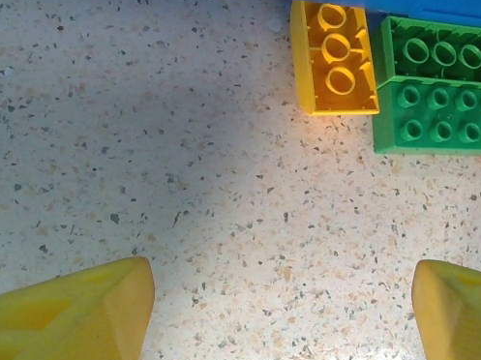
Trimming the image upward from its lower edge, which of the yellow lego at (331, 50) or the small green brick at (426, 118) is the first to be trimmed off? The small green brick
Imagine wiping the image blank with a sideways stroke beginning at the right border. Does the small green brick at (426, 118) vanish ahead of the centre point? Yes
Which sideways nudge to the yellow lego at (331, 50) is the risky one with the small green brick at (426, 118) nearby, right or left from the camera's view? Right
Discarding the one that sits lower in the picture, which of the small green brick at (426, 118) or the yellow lego at (331, 50) is kept? The yellow lego
